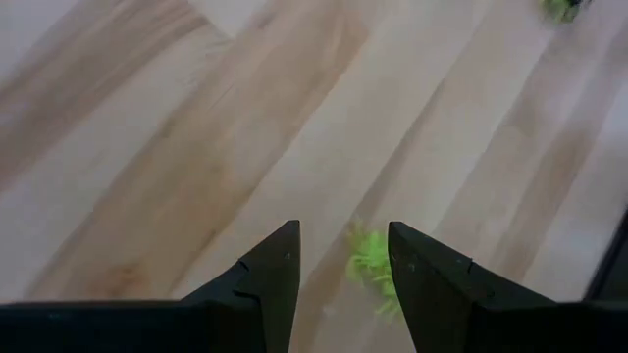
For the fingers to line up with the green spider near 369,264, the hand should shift 1.5 centimetres to the right.
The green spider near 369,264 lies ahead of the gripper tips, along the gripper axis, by 3.5 centimetres.
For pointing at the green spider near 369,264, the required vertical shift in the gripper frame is down.
